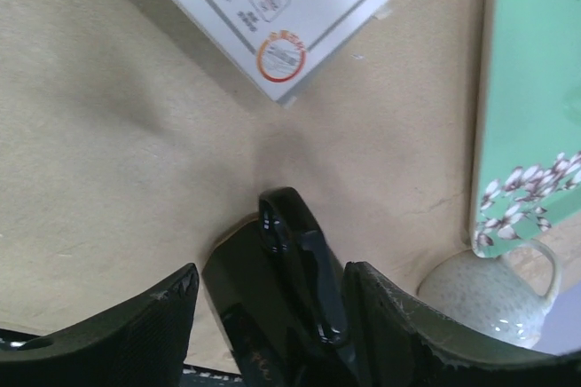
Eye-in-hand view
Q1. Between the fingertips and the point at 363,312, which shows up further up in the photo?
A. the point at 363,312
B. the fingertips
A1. B

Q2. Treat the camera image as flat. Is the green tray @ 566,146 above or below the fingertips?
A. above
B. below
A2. A

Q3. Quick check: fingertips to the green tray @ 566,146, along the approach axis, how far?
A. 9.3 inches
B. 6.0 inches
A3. B

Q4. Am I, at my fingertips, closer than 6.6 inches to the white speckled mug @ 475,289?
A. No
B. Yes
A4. A

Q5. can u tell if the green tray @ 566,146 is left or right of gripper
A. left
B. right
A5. B

